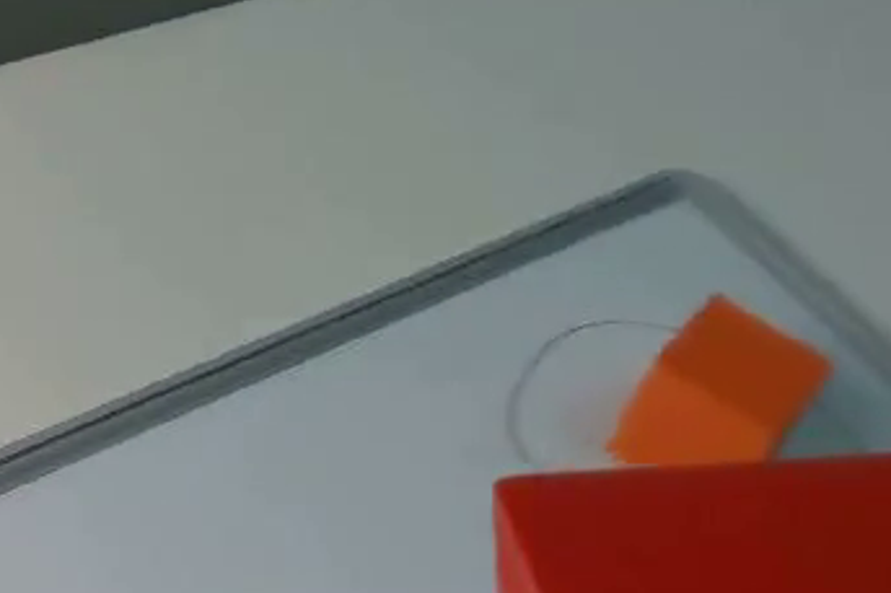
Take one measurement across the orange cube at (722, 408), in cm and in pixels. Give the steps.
Physical size ≈ 5.0 cm
Endpoints: (655, 364), (778, 446)
Size in pixels = √((778 − 655)² + (446 − 364)²) = 148 px
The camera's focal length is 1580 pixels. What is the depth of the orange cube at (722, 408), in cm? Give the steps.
Depth = focal length × physical size / size in pixels = 1580 × 5.0 / 148 = 53.4 cm
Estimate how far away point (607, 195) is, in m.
0.716
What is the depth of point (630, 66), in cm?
79.5
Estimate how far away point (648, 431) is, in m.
0.583
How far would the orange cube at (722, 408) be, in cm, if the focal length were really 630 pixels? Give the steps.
Depth = focal length × physical size / size in pixels = 630 × 5.0 / 148 = 21.3 cm
